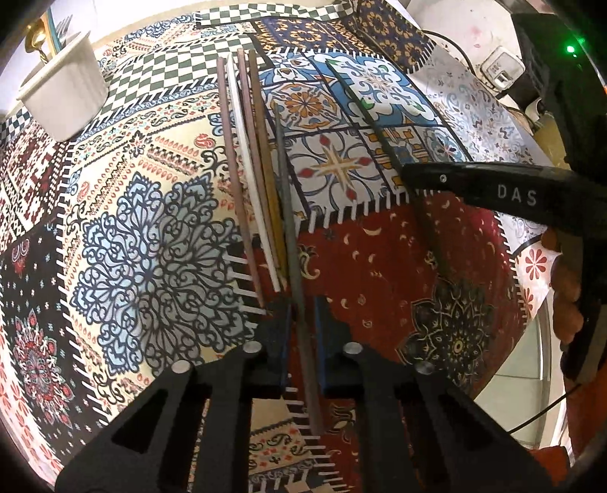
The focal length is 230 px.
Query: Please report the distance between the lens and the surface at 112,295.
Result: Estimated at 107 millimetres.
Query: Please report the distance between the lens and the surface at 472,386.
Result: Estimated at 134 millimetres.
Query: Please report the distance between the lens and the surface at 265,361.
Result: Estimated at 75 millimetres.
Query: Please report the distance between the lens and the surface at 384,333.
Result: Estimated at 134 millimetres.
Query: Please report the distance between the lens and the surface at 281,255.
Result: Estimated at 134 millimetres.
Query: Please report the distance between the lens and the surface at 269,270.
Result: Estimated at 131 millimetres.
